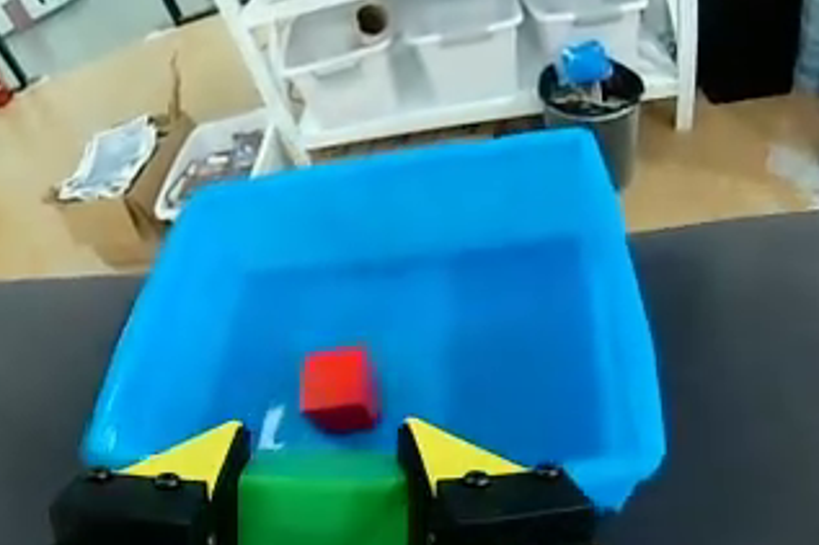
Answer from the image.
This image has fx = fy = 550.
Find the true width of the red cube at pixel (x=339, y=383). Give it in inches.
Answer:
Roughly 1.3 in.
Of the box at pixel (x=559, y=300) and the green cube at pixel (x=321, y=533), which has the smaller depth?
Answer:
The green cube, by the look of it.
